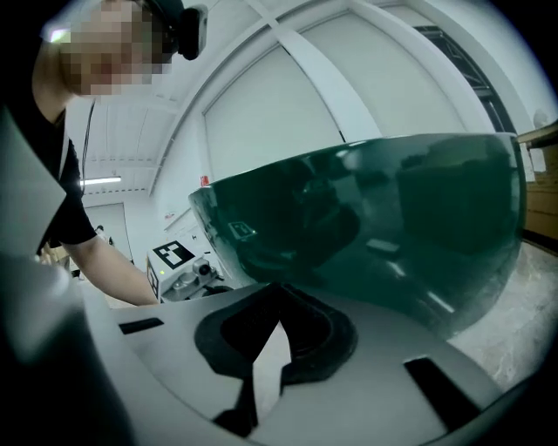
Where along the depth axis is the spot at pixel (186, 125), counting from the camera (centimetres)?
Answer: 168.5 cm
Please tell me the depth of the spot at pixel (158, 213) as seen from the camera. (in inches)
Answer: 126.2 in
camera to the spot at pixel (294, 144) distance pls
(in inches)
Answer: 40.4 in
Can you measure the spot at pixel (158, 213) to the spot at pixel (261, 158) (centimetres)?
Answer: 409.8 cm
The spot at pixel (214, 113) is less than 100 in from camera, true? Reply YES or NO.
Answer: YES
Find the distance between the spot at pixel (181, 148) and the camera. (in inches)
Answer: 71.2 in
